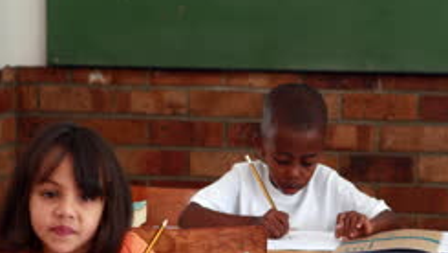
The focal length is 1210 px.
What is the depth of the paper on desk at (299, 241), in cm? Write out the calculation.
Edge pixels: (266, 241), (340, 241)
True size ≈ 18.4 cm
Size in pixels = 340 - 266 = 74 px
Distance = focal length × true size / size in pixels = 1210 × 18.4 / 74 = 300.9 cm
